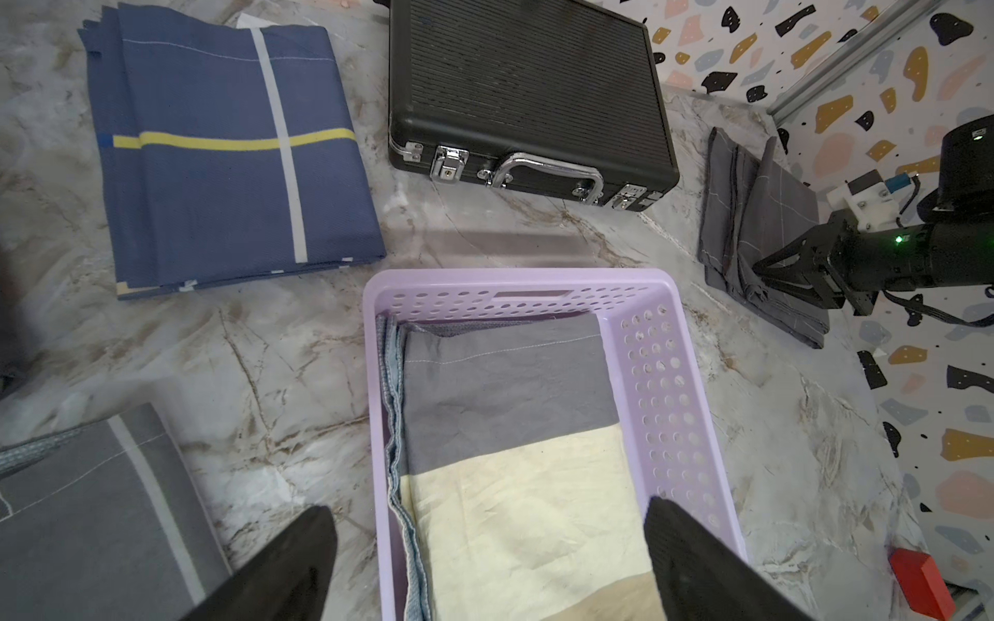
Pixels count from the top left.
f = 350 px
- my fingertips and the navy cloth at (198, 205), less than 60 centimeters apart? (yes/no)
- Yes
